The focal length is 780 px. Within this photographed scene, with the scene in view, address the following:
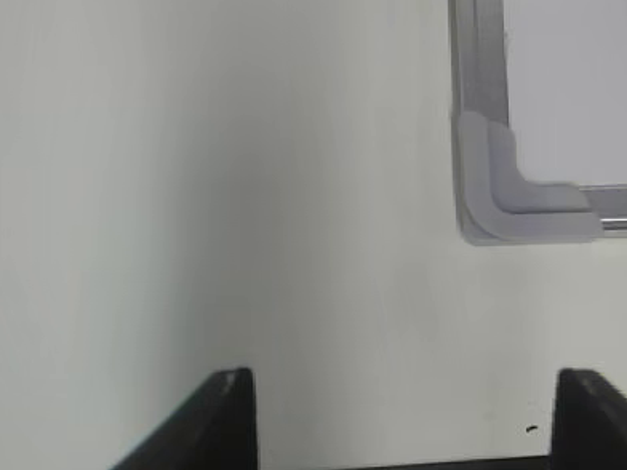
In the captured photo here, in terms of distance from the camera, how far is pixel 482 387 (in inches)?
10.89

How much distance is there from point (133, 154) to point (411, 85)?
10.9cm

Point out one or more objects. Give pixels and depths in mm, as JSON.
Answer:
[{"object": "matte table", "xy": [152, 149], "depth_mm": 306}, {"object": "grey corner cap", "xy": [511, 189], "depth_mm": 282}]

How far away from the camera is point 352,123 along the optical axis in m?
0.297

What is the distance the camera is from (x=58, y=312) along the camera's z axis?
302 mm

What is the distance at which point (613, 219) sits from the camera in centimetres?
27.6

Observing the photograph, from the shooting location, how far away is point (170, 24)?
1.026ft

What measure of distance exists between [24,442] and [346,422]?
116 millimetres

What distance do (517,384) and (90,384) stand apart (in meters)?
0.154

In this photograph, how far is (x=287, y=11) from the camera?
30.7 cm

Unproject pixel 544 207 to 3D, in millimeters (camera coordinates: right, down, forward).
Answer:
(84, -10, 280)

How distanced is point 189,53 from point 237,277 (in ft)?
0.295

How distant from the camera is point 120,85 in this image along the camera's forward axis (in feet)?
1.022

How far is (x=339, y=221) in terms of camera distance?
29.2 cm

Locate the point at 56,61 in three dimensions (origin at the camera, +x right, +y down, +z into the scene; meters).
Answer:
(-0.100, -0.068, 0.316)
